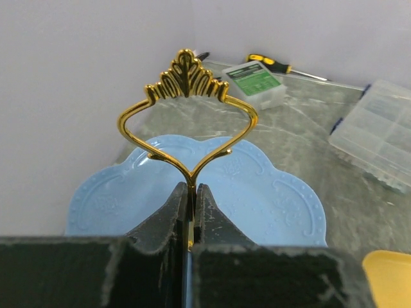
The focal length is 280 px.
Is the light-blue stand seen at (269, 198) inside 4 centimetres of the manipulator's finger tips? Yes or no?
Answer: no
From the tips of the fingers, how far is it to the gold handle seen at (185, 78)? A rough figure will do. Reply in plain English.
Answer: From the end effector fingertips to the gold handle seen at (185, 78) it is 7 centimetres.
